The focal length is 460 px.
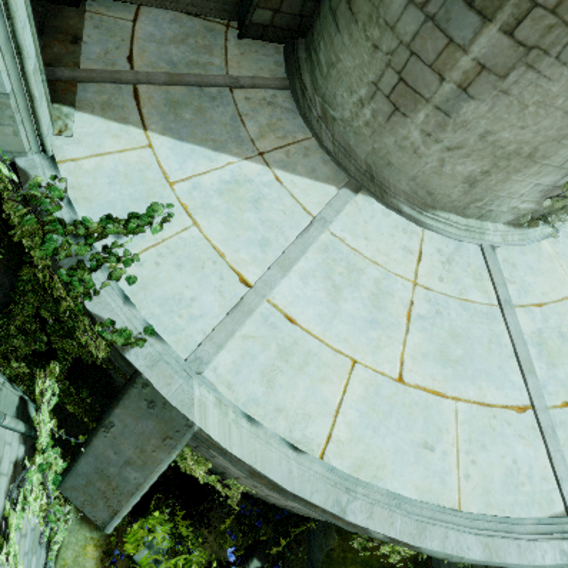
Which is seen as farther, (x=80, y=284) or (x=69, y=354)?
(x=69, y=354)

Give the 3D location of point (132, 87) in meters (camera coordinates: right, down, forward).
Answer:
(-2.20, -2.85, 6.37)

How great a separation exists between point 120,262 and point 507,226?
5.83m

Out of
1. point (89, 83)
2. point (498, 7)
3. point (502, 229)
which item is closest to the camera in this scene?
point (498, 7)

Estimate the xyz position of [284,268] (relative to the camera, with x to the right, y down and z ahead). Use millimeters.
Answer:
(-1, -229, 5998)

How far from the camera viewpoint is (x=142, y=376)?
492cm

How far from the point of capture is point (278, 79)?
7210 millimetres

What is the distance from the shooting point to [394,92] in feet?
19.0

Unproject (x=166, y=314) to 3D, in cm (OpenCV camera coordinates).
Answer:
(-137, 33, 538)

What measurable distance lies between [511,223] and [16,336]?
7.48m

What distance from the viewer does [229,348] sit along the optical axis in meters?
5.45

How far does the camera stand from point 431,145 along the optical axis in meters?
6.02

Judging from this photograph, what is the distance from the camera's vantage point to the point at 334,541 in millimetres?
7740

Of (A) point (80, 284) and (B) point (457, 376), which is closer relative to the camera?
(A) point (80, 284)

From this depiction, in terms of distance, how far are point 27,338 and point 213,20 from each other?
576 centimetres

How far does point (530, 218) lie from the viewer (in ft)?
23.2

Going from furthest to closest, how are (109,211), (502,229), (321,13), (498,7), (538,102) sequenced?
1. (502,229)
2. (321,13)
3. (109,211)
4. (538,102)
5. (498,7)

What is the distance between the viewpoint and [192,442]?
253 inches

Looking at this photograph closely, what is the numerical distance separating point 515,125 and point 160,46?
5.23 metres

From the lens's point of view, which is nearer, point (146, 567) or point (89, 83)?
point (89, 83)

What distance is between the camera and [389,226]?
6.81m

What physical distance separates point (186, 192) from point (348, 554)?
6119 mm

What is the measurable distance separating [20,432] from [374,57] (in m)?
5.91
